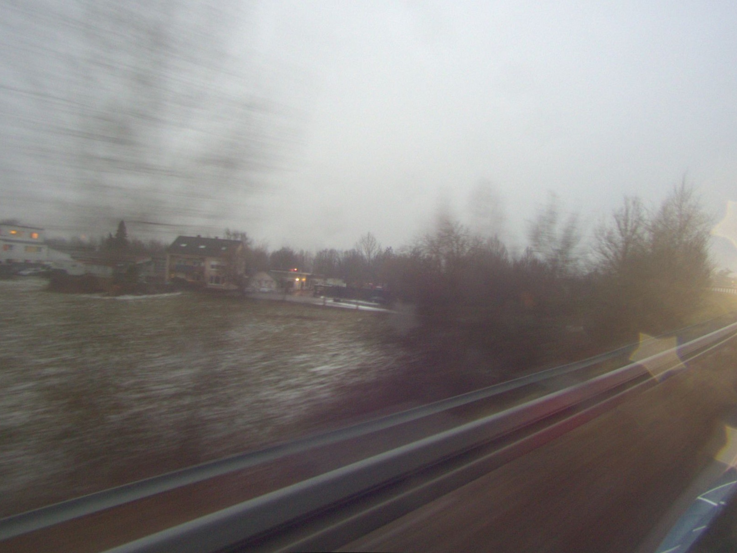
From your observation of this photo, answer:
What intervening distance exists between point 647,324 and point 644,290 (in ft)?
4.81

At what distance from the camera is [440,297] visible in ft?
32.5

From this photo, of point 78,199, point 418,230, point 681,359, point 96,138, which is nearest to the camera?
point 96,138

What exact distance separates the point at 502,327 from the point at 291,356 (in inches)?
790

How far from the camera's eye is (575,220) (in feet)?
65.9

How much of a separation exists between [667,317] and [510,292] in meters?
14.7

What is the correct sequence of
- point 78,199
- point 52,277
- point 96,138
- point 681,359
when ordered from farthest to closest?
point 681,359, point 52,277, point 78,199, point 96,138

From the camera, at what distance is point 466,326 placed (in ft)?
30.5

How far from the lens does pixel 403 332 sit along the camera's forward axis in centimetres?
1050

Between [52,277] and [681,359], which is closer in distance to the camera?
[52,277]

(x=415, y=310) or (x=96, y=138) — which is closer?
(x=96, y=138)

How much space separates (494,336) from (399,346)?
77.5 inches

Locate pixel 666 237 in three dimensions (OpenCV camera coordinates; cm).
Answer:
(1617, -203, 2570)

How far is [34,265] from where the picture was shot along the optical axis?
21.7 ft

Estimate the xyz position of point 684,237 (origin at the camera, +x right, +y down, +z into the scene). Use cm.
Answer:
(1857, -222, 2786)

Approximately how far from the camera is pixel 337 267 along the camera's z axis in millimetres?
74359

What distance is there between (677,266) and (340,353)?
19594 millimetres

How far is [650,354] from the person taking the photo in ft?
36.6

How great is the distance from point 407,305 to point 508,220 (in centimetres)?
809

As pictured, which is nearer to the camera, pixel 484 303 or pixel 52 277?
pixel 52 277

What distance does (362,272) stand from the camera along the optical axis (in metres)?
73.4

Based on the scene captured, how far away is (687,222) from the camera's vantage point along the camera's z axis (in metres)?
24.5

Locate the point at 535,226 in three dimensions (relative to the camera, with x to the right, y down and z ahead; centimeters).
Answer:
(718, -207, 2003)
